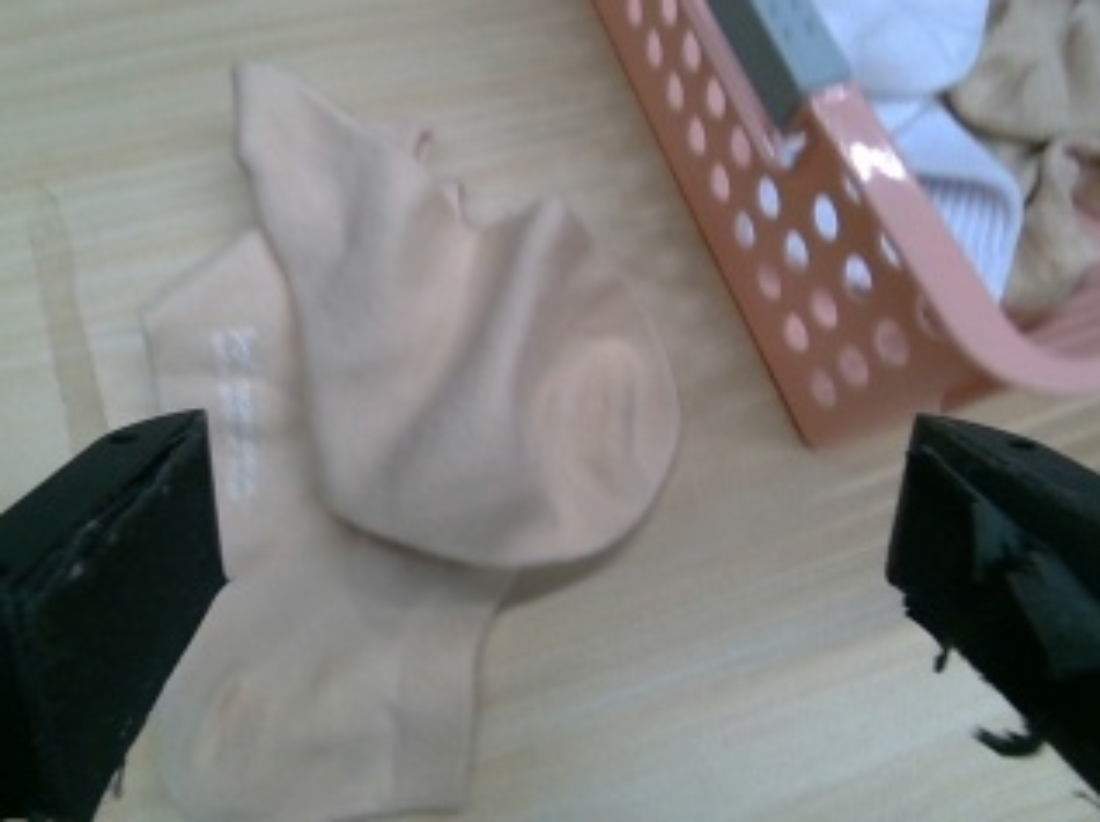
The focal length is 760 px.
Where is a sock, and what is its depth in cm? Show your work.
Pixel: (494, 407)
Opposite edges: (303, 339), (610, 265)
Apparent size = √((610 − 303)² + (339 − 265)²) = 316 px
True size ≈ 8.9 cm
Depth = focal length × true size ÷ apparent size = 760 × 8.9 ÷ 316 = 21.4 cm
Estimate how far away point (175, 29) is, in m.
0.231
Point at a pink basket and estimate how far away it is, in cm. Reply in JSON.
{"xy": [886, 338], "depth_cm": 15.6}
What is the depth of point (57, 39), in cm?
22.7
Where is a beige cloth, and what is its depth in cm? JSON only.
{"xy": [1077, 95], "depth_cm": 21.7}
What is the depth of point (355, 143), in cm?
22.2
